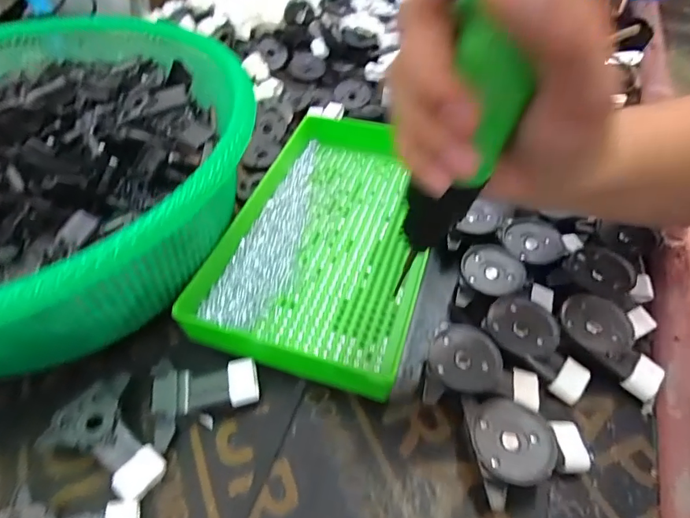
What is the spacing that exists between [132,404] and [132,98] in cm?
24.9

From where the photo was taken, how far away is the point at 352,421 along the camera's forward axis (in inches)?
10.88

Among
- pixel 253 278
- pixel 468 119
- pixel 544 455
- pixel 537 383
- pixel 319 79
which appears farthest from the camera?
pixel 319 79

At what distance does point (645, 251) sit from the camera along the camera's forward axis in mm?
336

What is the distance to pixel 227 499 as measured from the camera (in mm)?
247

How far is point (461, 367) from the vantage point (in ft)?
0.902

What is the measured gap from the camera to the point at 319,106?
49.0 centimetres

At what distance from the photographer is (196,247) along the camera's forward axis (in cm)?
28.6

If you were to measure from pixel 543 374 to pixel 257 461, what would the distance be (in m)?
0.182

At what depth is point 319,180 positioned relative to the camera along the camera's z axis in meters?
0.408

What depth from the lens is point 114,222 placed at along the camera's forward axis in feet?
1.187

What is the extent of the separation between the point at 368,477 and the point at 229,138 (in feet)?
0.705

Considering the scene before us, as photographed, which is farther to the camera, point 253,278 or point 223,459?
point 253,278

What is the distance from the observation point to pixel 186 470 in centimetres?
25.8

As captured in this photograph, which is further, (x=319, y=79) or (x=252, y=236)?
(x=319, y=79)

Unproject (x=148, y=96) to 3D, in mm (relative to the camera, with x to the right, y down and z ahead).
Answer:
(-164, -135, 367)

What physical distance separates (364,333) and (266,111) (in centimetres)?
29.1

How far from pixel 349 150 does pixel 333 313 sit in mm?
187

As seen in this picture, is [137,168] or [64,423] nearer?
[64,423]

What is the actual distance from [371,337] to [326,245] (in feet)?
0.292

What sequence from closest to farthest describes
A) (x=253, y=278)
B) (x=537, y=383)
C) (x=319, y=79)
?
1. (x=537, y=383)
2. (x=253, y=278)
3. (x=319, y=79)

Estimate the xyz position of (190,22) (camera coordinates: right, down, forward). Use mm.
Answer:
(-186, -284, 530)

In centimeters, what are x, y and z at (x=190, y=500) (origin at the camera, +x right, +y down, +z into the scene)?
(-8.7, 13.5, 24.7)
